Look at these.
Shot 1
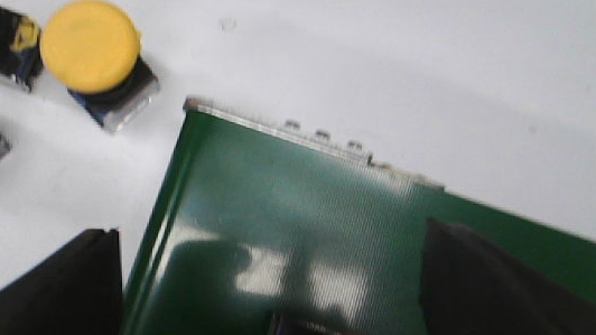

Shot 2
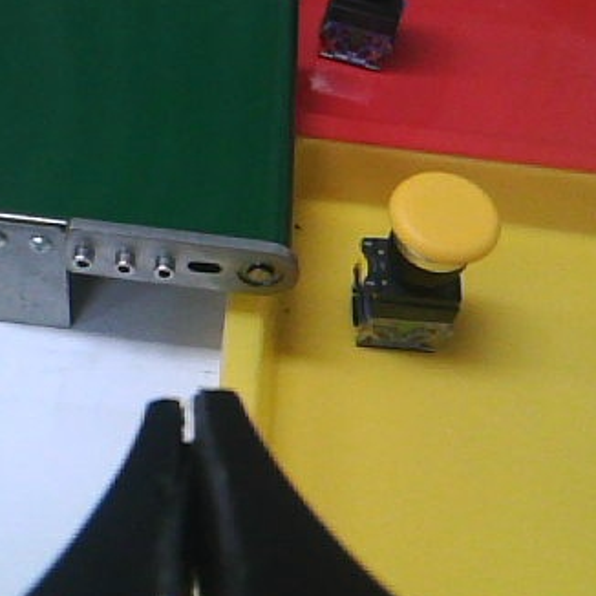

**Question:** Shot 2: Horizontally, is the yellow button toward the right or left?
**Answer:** right

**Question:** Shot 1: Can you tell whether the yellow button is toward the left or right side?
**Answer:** left

